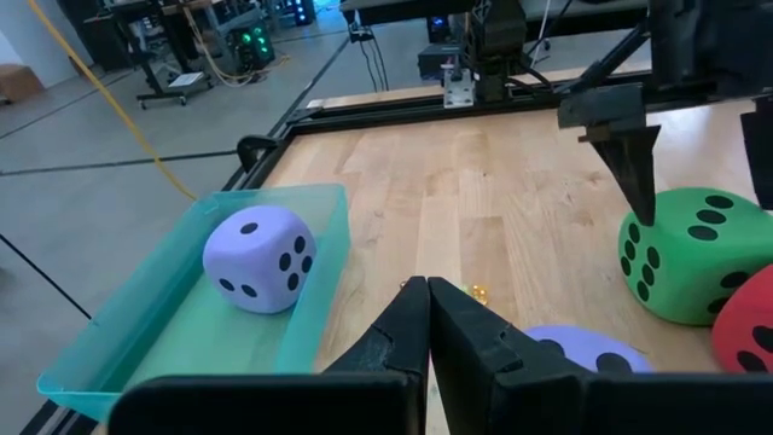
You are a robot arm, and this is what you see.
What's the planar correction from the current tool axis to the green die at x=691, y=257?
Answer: right 19.5 cm, down 5.8 cm
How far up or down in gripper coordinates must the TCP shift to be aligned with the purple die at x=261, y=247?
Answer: down 8.1 cm
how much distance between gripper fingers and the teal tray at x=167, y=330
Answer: 37.1 cm
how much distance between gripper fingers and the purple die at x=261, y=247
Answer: 26.0 cm
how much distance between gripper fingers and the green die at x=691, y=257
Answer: 25.0 cm
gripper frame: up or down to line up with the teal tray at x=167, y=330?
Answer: down
